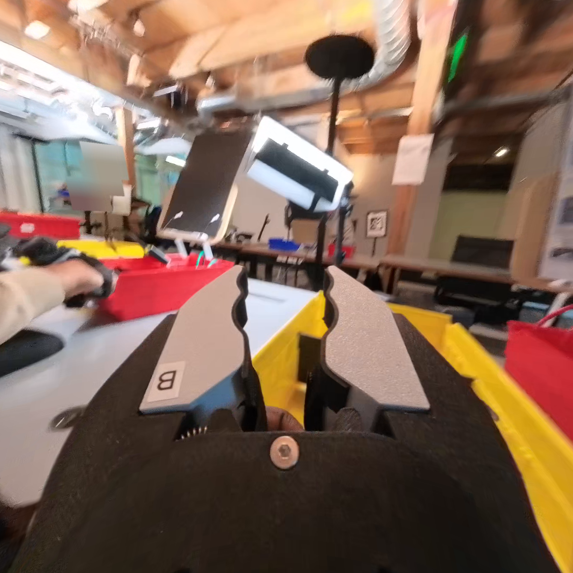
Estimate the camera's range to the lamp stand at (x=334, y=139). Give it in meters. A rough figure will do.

1.49

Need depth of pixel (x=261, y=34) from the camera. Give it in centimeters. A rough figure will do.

296

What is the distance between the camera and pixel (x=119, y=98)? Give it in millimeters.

3727

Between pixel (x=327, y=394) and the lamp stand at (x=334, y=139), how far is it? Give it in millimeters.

1725

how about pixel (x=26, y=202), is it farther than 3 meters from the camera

Yes

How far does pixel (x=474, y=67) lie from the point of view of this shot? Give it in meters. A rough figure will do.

3.53

